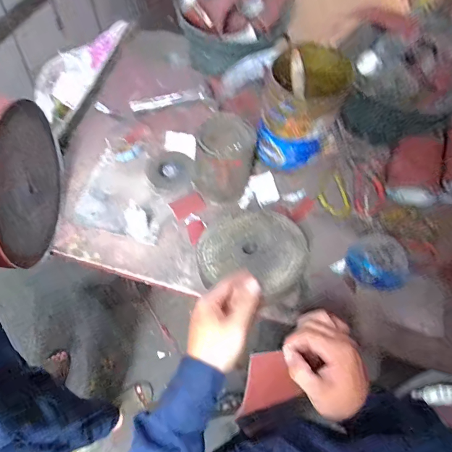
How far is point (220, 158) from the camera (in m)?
0.601
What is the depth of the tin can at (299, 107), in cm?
65.0
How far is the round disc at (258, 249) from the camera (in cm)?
58.6
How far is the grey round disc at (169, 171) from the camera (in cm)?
70.0
